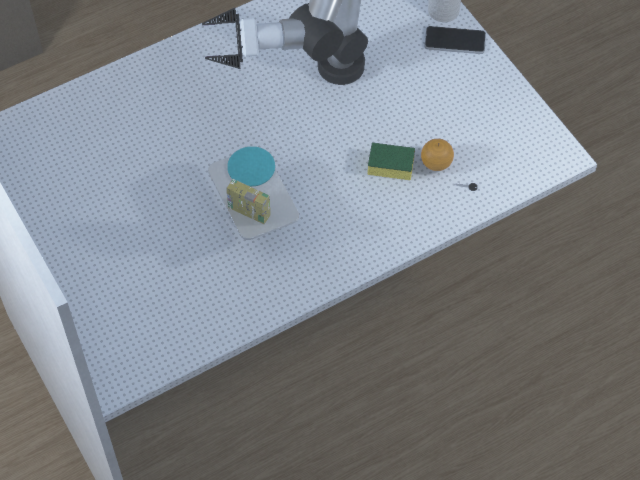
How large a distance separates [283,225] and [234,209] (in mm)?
110

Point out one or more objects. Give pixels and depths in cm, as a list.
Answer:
- sponge [391, 161]: 315.0 cm
- box [248, 201]: 295.9 cm

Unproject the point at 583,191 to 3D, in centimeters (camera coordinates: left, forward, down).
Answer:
(-77.0, 417.2, -14.2)

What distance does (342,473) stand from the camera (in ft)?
12.170

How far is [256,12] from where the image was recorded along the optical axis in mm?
3430

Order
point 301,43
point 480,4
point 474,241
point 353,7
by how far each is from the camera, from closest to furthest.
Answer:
point 301,43 < point 353,7 < point 474,241 < point 480,4

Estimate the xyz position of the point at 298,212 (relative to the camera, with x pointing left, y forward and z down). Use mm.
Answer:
(46, 3022, -58)

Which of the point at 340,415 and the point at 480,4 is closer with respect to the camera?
the point at 340,415

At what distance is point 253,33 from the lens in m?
2.913

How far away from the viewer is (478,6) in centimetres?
454.6

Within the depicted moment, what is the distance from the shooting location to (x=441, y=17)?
339.9cm

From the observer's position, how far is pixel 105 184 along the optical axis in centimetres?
316.8

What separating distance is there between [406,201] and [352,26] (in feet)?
1.348

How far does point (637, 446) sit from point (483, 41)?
116.8 cm

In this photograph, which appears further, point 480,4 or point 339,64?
point 480,4

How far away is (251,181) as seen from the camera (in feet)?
10.033

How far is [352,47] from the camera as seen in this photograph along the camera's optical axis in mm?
3219

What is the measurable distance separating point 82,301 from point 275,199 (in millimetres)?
461
